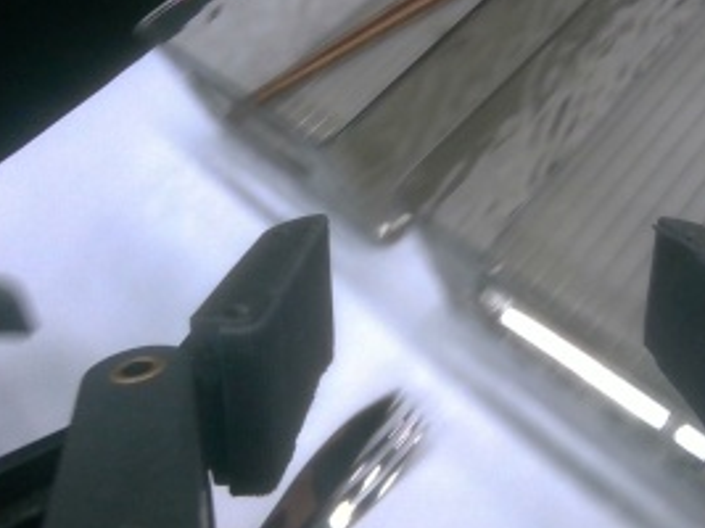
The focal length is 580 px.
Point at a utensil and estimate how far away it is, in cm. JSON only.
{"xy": [349, 473], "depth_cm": 21.2}
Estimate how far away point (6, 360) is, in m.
0.28
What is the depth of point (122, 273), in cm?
29.7
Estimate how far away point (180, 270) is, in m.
0.29
